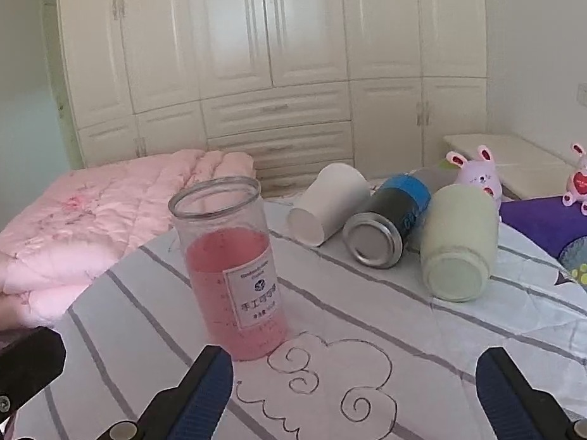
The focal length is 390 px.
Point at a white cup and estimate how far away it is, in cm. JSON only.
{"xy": [340, 190], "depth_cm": 45.2}
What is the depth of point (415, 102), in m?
2.010
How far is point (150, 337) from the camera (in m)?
0.319
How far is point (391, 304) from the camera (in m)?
0.347
